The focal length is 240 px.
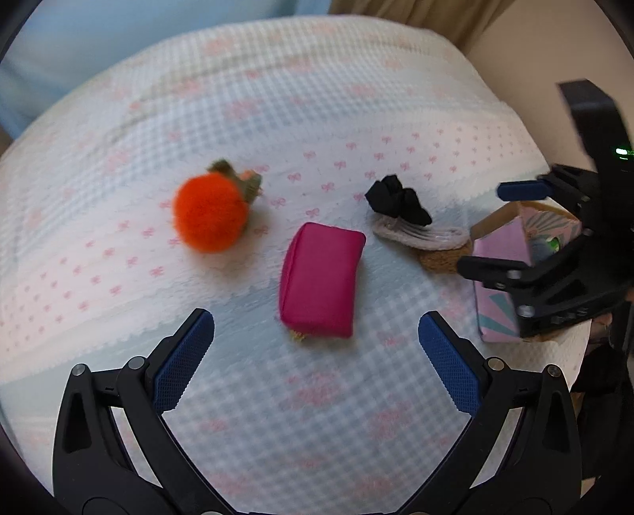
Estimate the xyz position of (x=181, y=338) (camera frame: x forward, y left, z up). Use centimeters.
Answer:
(8.4, 5.5, -3.8)

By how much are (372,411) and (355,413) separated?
1.8 centimetres

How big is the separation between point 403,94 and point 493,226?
28.7 centimetres

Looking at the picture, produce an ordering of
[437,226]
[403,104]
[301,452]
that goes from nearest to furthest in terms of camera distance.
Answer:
[301,452] → [437,226] → [403,104]

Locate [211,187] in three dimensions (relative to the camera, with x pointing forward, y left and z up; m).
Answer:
(0.194, 0.090, 0.051)

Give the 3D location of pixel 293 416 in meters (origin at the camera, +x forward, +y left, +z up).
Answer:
(0.189, 0.021, -0.161)

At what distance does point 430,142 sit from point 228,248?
0.338m

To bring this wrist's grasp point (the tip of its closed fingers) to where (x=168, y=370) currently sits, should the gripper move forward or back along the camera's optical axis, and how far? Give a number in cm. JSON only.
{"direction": "back", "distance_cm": 6.2}

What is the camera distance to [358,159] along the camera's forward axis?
0.295 m

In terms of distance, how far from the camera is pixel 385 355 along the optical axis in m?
0.223

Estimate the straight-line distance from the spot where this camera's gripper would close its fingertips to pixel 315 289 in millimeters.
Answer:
63

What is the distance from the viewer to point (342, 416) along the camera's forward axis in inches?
7.71

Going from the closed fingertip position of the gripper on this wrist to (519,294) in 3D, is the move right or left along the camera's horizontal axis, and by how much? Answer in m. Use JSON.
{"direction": "right", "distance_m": 0.130}

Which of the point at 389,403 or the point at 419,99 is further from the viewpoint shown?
the point at 419,99

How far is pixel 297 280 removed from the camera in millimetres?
195

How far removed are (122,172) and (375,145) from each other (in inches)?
13.55

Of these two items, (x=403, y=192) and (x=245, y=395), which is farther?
(x=403, y=192)

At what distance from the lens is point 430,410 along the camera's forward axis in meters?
0.208

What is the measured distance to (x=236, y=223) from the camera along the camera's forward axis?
0.671 ft

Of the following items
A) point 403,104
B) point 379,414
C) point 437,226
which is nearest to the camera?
point 379,414

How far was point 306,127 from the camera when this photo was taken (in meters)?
0.297

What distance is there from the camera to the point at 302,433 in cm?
18.4

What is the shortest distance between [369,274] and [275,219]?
113 millimetres

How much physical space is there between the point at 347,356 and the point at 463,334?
0.152m

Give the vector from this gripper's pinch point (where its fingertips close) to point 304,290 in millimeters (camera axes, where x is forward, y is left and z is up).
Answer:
(62, 9, 0)

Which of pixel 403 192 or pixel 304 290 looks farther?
pixel 403 192

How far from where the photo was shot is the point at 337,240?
0.209 m
